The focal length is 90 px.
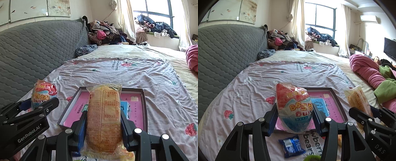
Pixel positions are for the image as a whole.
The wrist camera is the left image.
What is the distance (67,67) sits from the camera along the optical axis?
2.625ft

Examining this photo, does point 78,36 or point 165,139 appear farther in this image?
point 78,36

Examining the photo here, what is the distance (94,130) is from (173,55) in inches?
50.43

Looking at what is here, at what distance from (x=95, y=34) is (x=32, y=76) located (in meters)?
1.400

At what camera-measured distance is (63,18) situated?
1292 mm

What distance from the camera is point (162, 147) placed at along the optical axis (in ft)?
0.146

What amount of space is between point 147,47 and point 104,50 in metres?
0.628

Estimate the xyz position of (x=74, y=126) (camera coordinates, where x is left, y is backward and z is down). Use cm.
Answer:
(2.5, -8.1, 4.3)

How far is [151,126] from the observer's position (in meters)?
0.254

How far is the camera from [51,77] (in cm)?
66.6

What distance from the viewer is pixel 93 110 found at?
0.331ft

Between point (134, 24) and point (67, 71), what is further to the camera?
point (134, 24)

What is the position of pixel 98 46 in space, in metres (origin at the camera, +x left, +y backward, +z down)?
(0.015, -1.558, -0.582)

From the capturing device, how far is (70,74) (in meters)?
0.662

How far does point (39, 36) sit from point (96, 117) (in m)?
0.972

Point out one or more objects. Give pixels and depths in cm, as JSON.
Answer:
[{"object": "egg snack", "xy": [43, 95], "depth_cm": 14.3}, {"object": "long yellow bread packet", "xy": [104, 119], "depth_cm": 9.2}, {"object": "box", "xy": [135, 104], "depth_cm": 34.9}]

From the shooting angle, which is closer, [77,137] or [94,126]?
[77,137]

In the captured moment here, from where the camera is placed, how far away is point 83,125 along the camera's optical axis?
0.084 meters
